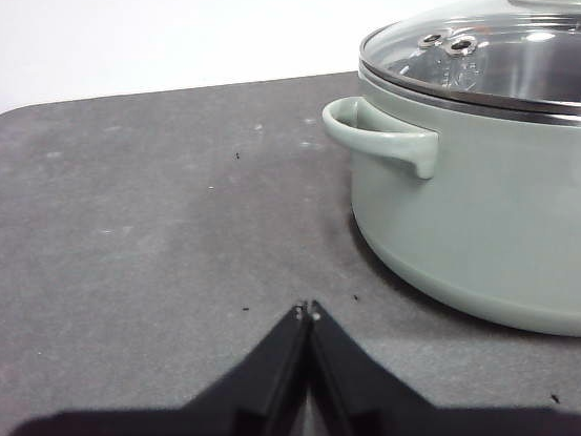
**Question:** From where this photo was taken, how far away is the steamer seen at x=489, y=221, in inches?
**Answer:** 9.0 inches

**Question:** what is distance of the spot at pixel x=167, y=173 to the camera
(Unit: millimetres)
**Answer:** 490 millimetres

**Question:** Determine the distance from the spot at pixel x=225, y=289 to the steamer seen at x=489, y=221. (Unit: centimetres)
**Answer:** 17.9 centimetres

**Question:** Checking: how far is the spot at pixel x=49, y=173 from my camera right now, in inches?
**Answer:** 20.2 inches

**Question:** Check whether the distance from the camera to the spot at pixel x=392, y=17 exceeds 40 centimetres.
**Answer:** yes

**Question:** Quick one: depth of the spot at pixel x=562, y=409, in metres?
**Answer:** 0.230 metres

